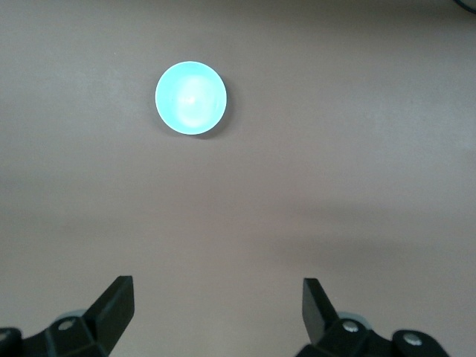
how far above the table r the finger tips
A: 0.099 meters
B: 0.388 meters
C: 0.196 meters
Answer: B
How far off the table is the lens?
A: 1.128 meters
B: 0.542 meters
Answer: B
